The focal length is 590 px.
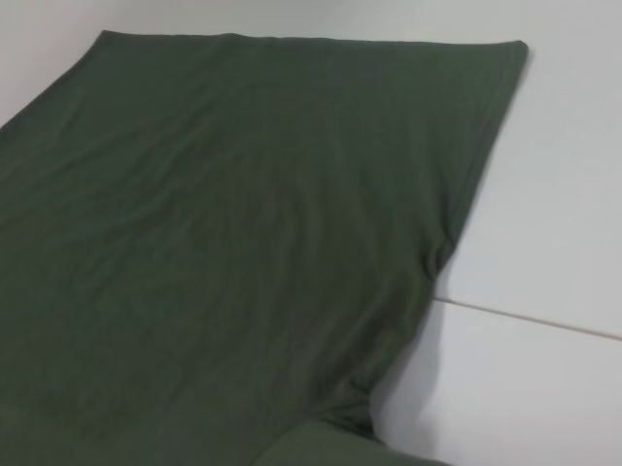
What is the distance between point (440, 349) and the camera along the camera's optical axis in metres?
0.372

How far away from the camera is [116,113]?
0.648 metres

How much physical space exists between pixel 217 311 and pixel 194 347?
3.1 centimetres

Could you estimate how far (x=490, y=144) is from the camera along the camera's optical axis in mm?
494

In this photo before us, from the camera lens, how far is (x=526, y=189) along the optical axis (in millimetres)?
454

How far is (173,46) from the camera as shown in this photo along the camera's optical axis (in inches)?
28.88

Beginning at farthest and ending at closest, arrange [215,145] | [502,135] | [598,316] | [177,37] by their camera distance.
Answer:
[177,37] > [215,145] > [502,135] > [598,316]

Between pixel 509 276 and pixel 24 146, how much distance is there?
0.516m

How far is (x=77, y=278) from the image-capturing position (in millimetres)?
478

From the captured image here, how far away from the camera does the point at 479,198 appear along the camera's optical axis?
455 millimetres

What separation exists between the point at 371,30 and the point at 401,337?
41.1 cm

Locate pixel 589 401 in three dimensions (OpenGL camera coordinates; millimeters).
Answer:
(152, -93, -330)

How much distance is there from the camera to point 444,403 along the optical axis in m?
0.347

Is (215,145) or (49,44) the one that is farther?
(49,44)

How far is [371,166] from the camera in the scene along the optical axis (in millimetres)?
504

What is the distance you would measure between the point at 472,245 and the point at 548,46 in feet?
0.887

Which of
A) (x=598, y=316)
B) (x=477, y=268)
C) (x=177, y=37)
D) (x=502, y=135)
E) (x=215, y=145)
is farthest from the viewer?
(x=177, y=37)

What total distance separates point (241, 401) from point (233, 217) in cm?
17.2

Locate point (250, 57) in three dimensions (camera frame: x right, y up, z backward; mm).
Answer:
(-76, 203, -676)

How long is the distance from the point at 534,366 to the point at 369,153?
236 mm

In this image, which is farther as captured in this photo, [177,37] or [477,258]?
[177,37]

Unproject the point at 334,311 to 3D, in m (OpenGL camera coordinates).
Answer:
(0.013, -0.052, -0.404)

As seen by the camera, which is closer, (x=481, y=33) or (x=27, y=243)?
(x=27, y=243)
